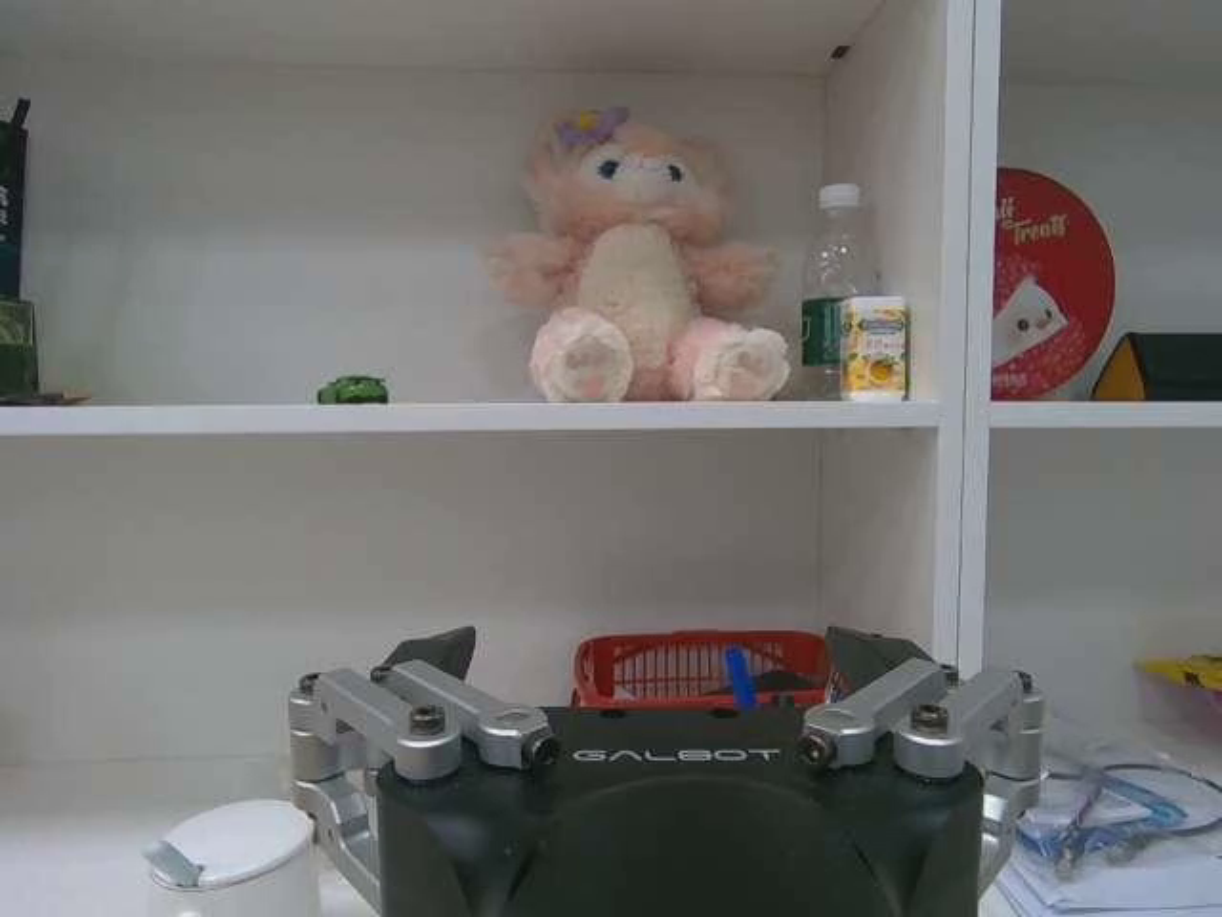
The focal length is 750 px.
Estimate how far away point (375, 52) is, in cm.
68.1
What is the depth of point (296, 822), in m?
0.451
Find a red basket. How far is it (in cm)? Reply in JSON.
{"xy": [703, 667], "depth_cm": 76.7}
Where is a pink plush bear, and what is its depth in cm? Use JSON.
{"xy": [636, 268], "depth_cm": 62.5}
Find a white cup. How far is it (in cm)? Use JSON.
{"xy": [233, 856], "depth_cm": 41.6}
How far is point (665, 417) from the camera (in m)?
0.513
